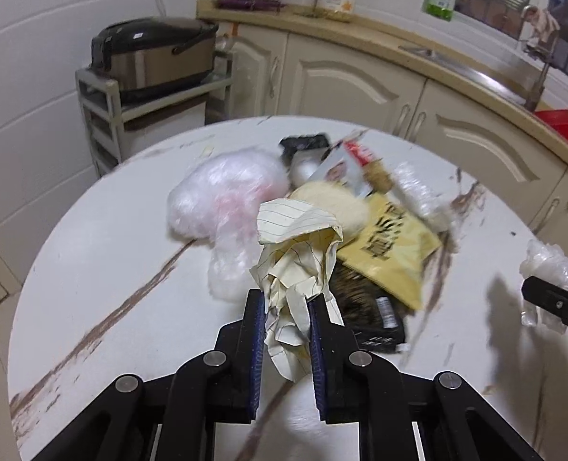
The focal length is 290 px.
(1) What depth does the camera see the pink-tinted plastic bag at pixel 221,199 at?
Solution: around 10.3 inches
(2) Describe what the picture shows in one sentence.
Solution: A black gripper holds a crumpled piece of paper over a white table with a pile of plastic bags and wrappers, in a kitchen with cabinets and a cooker on a stand.
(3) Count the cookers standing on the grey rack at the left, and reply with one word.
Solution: One
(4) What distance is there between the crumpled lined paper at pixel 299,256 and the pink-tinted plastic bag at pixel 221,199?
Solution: around 5.7 inches
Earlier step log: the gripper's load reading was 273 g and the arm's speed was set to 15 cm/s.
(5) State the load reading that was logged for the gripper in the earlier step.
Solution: The gripper's load reading was 273 g.
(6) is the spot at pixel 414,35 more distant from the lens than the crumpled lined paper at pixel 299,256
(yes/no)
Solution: yes
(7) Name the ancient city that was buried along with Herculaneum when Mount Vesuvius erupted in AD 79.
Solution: The city of Pompeii was buried along with Herculaneum in that eruption.
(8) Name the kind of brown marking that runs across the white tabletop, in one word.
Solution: Veins
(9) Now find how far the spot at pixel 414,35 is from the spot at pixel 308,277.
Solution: around 54.9 inches
